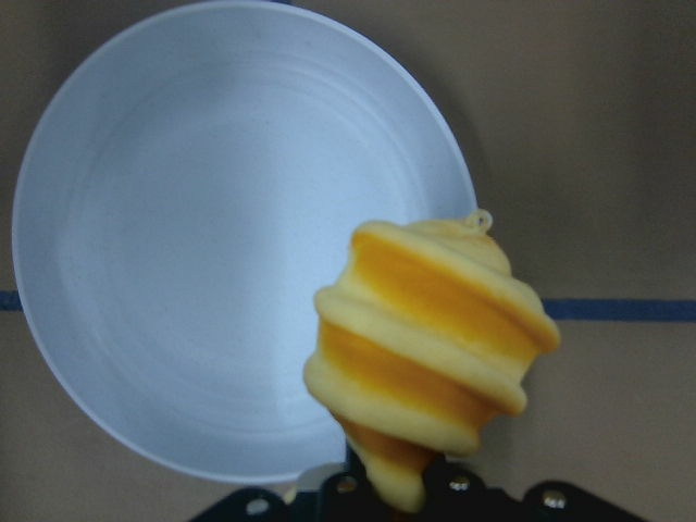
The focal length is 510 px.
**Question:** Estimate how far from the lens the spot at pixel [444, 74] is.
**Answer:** 22.4 cm.

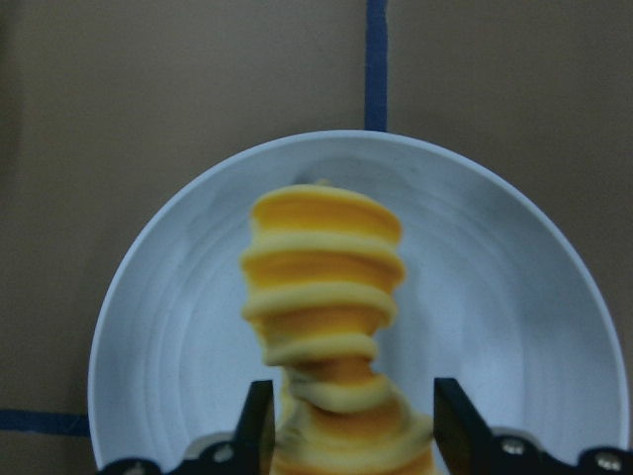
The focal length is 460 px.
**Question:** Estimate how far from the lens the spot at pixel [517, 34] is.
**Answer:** 19.9 cm.

